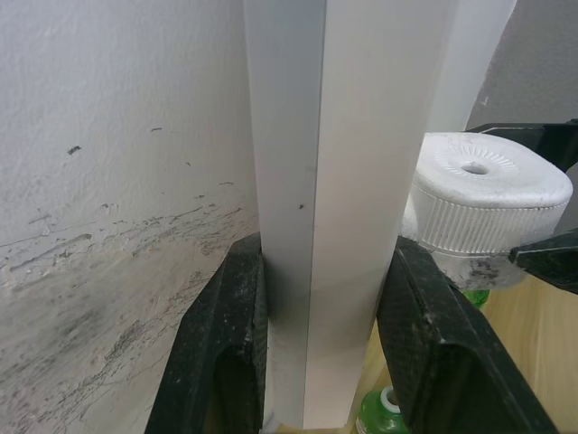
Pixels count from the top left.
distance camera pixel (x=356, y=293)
77 millimeters
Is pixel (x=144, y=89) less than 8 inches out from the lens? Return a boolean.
true
